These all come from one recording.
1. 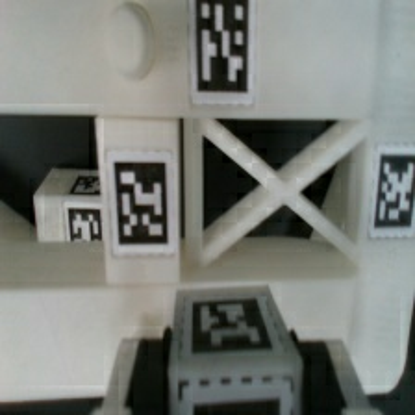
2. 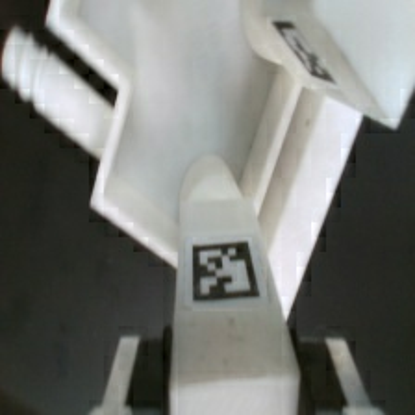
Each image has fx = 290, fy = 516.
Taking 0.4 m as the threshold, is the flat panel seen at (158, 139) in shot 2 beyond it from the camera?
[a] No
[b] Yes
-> a
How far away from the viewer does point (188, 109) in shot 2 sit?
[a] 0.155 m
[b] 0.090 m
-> a
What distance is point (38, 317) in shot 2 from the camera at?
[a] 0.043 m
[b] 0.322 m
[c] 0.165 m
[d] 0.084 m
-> c
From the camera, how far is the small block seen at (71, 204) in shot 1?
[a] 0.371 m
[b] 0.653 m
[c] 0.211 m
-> c
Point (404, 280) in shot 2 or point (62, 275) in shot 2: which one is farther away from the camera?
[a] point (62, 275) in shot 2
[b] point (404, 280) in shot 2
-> b
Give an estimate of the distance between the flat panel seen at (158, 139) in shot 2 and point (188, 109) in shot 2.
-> 0.018 m
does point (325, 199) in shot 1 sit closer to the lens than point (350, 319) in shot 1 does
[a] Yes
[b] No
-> b
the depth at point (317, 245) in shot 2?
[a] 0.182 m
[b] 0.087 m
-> a
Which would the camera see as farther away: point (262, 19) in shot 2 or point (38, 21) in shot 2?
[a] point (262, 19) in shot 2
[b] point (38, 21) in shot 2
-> b
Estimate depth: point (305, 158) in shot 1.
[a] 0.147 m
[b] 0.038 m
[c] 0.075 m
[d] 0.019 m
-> a
